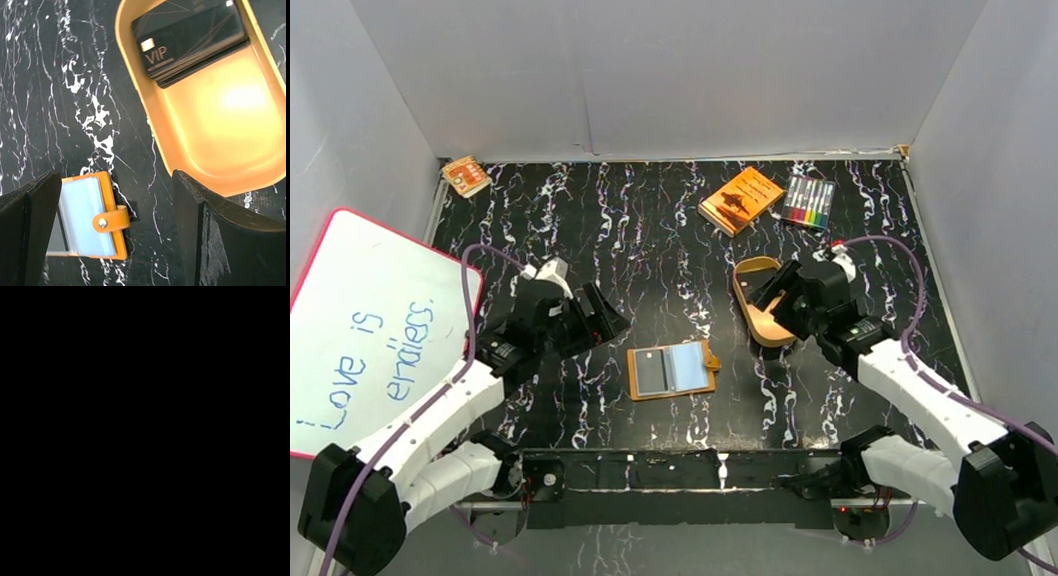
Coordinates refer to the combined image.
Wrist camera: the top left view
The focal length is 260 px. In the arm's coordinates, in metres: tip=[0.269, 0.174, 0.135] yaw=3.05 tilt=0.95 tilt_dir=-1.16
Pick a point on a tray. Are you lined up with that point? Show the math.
Tray: pixel (256, 149)
Going straight down, the gripper lands at: (175, 158)
Gap right in the image ≈ 0.060 m
Gap up in the image ≈ 0.009 m
Image right, in the arm's axes = (cos(yaw), sin(yaw)) = (cos(3.05), sin(3.05)) = (-0.996, 0.091)
Image up, in the arm's axes = (-sin(yaw), cos(yaw)) = (-0.091, -0.996)
Move = gap right × image right + gap up × image up = 0.060 × (-0.996, 0.091) + 0.009 × (-0.091, -0.996) = (-0.061, -0.004) m
New position = tip + move = (0.269, 0.174) + (-0.061, -0.004) = (0.208, 0.170) m
Length of the move = √((-0.061)² + (-0.004)²) = 0.061 m
Lined up (within 0.02 m)? 0.061 ≥ 0.02, so no
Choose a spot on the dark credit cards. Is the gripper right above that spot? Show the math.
Dark credit cards: pixel (190, 37)
Going straight down, the gripper lands at: (175, 158)
Gap right in the image ≈ 0.012 m
Gap up in the image ≈ 0.101 m
Image right, in the arm's axes = (cos(yaw), sin(yaw)) = (cos(3.05), sin(3.05)) = (-0.996, 0.091)
Image up, in the arm's axes = (-sin(yaw), cos(yaw)) = (-0.091, -0.996)
Move = gap right × image right + gap up × image up = 0.012 × (-0.996, 0.091) + 0.101 × (-0.091, -0.996) = (-0.021, -0.100) m
New position = tip + move = (0.269, 0.174) + (-0.021, -0.100) = (0.248, 0.074) m
Length of the move = √((-0.021)² + (-0.100)²) = 0.102 m
Lined up (within 0.02 m)? 0.102 ≥ 0.02, so no
